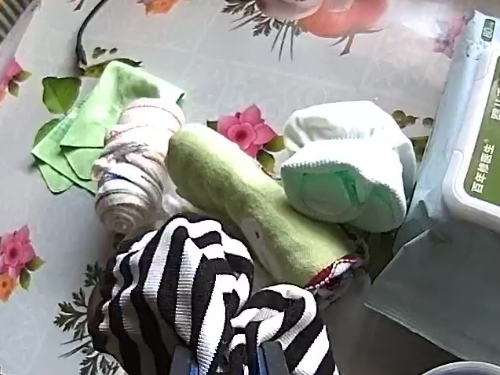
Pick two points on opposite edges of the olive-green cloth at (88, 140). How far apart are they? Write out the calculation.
Real size ≈ 11.2 cm
Edges: (47, 185), (151, 73)
Apparent size = √((151 - 47)² + (185 - 73)²) = 153 px
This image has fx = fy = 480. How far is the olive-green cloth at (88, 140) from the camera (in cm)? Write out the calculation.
Distance = focal length × real size / apparent size = 480 × 11.2 / 153 = 35.1 cm
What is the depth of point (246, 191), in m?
0.221
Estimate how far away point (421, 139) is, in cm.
25.9
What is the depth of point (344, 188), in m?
0.207
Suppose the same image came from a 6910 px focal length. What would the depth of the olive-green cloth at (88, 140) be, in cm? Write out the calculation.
Distance = focal length × real size / apparent size = 6910 × 11.2 / 153 = 505.8 cm
